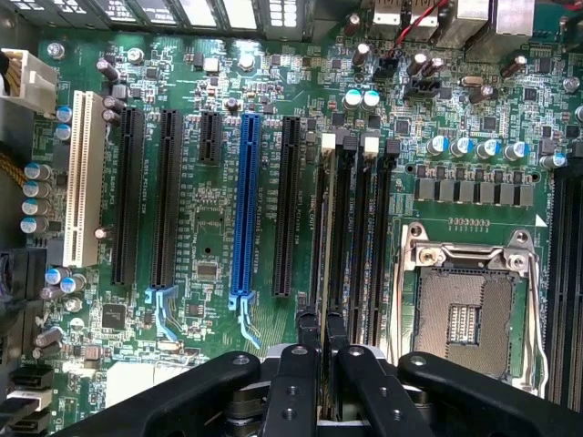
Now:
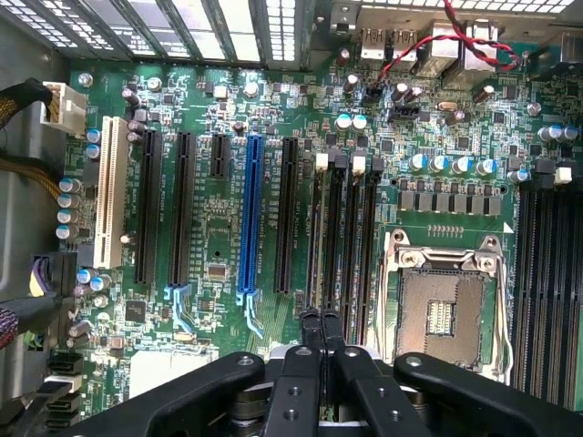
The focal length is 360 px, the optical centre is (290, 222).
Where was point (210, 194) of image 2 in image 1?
[200, 182]
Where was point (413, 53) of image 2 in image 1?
[433, 17]
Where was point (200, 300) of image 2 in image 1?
[188, 304]
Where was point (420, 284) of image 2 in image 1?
[440, 285]
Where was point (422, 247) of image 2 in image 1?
[442, 242]
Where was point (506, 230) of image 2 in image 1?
[538, 224]
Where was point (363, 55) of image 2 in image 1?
[375, 21]
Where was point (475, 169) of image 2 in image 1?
[504, 154]
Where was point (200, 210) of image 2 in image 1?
[188, 201]
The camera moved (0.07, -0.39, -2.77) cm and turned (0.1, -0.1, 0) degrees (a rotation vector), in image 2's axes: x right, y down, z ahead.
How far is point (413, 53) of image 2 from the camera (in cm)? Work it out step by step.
Match in image 1: (433, 17)
Lens distortion: small
With the camera's turn undone = (433, 17) rotated by (-0.1, 0.1, 0) degrees = (434, 18)
Disparity in y = 18 - 53 = -35 px
Pixels from centre = 18 - 222 = -204 px
Depth = (focal length * move down - pixels from centre * move ahead) / disparity = (360 * (-0.39) - (-204) * (-2.77)) / (-35) = (-140.4 - 565.08) / (-35) = -705.48 / (-35) = 20.2 cm
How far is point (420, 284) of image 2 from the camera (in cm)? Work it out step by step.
Match in image 1: (440, 285)
Lens distortion: small
With the camera's turn undone = (440, 285) rotated by (-0.1, 0.1, 0) degrees = (441, 286)
Disparity in x = 441 - 420 = 21 px
Pixels from centre = 441 - 290 = 151 px
Depth = (focal length * move right - pixels from centre * move ahead) / disparity = (360 * 0.07 - 151 * (-2.77)) / 21 = (25.2 - (-418.27)) / 21 = 443.47 / 21 = 21.1 cm
